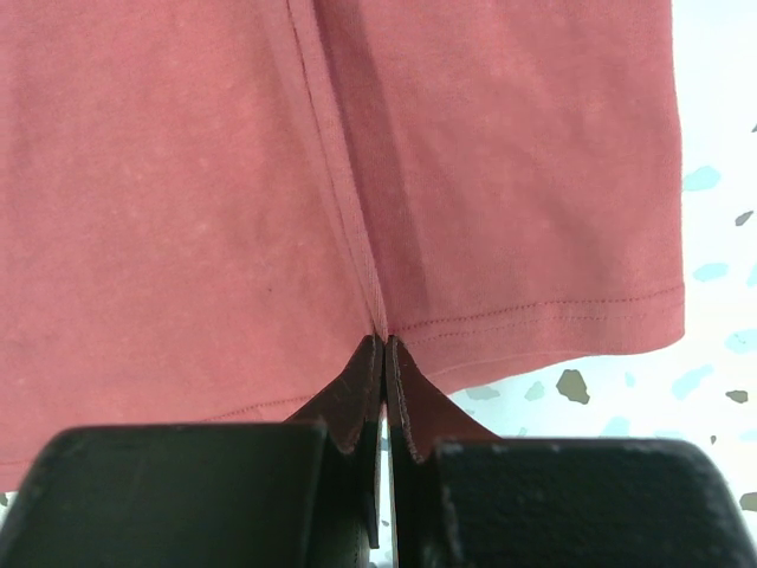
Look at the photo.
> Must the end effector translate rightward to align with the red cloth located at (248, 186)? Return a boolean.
false
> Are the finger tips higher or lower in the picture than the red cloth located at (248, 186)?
lower
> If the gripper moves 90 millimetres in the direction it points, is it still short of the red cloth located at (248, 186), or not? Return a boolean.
false
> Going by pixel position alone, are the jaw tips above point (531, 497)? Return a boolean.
true
